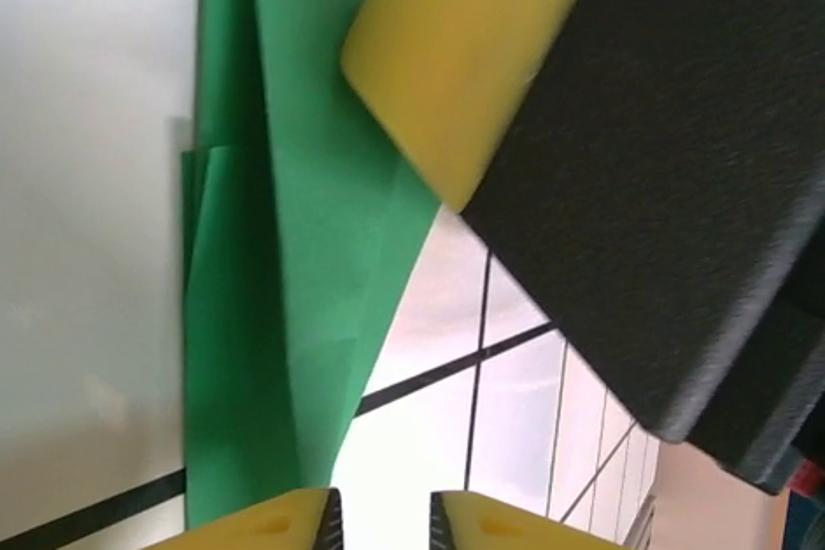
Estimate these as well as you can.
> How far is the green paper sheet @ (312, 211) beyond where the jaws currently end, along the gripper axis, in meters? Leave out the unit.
0.039
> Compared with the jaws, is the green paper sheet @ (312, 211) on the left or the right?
left
